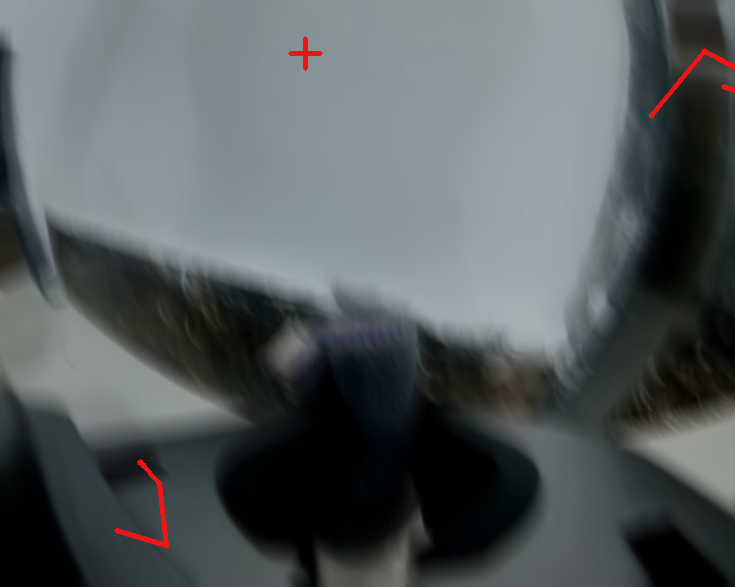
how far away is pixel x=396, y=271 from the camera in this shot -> Close to 12.6 centimetres.
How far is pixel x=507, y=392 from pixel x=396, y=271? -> The distance is about 9.8 centimetres.
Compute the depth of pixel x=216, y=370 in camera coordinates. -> It's 15.8 centimetres away.
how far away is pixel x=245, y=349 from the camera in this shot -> Estimated at 14.1 centimetres.
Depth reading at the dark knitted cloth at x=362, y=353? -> It's about 7.7 centimetres away.
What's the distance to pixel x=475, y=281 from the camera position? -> Looks like 12.2 centimetres.
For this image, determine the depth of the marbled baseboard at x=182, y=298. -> 13.5 centimetres from the camera.
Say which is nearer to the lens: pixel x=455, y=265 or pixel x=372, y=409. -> Should be pixel x=372, y=409.
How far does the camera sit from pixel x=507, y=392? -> About 11.9 centimetres from the camera.
